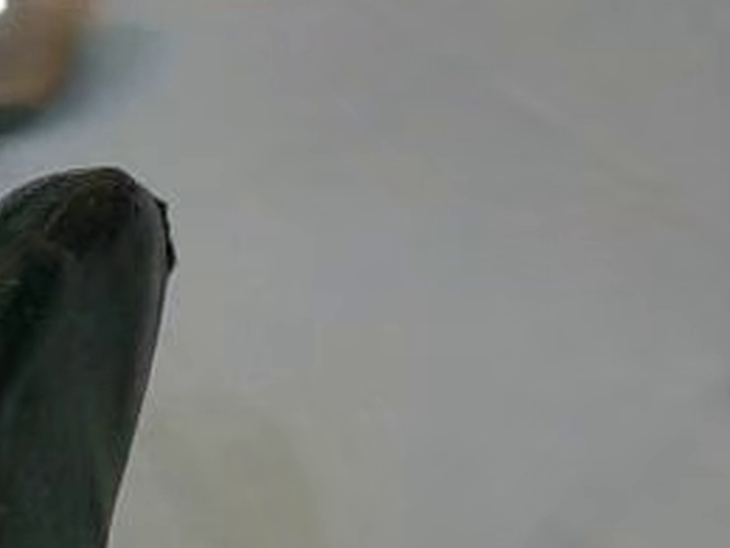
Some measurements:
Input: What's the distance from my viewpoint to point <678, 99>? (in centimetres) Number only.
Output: 25.3
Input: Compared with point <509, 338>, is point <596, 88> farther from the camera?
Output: Yes
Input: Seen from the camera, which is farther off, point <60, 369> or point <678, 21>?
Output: point <678, 21>
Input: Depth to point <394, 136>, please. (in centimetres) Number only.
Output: 24.6
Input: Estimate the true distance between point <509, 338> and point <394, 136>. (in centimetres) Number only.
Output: 6.9
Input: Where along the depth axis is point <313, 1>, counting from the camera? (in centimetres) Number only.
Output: 30.4
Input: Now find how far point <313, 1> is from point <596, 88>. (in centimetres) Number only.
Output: 8.7
